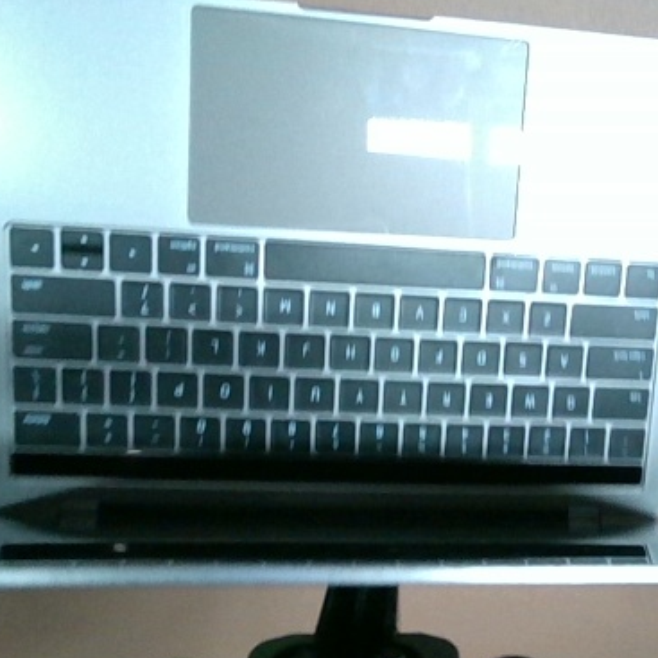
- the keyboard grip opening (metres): 0.091
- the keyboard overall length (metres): 0.271
